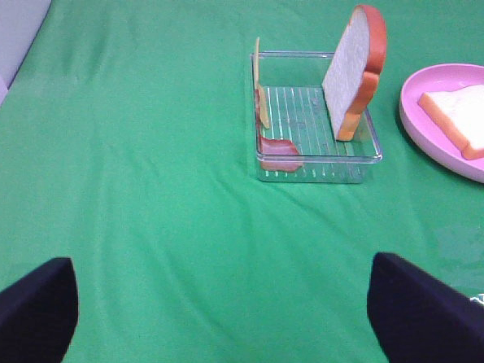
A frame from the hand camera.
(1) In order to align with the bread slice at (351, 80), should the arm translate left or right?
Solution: right
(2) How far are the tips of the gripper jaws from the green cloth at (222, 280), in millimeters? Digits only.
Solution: 271
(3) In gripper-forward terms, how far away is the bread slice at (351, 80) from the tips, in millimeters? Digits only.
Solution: 369
